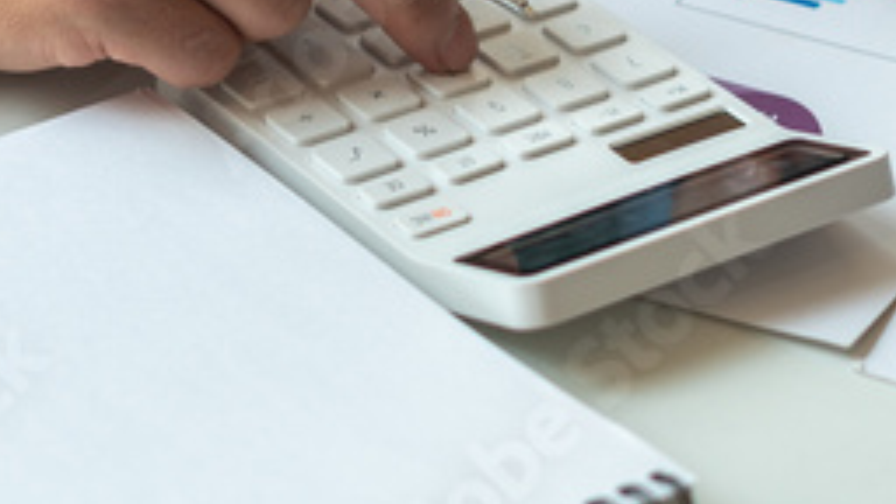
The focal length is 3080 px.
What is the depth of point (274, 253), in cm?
69.8
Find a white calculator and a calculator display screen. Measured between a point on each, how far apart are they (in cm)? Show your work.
White calculator: at (530, 155), depth ≈ 72.0 cm
Calculator display screen: at (659, 208), depth ≈ 70.1 cm
Gap in the image plane ≈ 3.1 cm
Depth gap = 72.0 − 70.1 = 1.9 cm
Straight-line distance = √(gap in the image plane² + depth gap²) = √(3.1² + 1.9²) = 3.6 cm
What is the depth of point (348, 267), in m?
0.693
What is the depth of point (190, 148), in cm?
73.3
